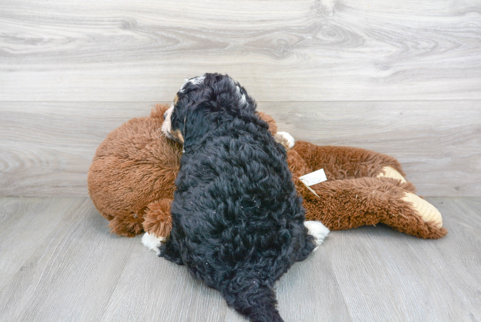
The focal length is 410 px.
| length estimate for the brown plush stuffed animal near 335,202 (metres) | 0.544 |
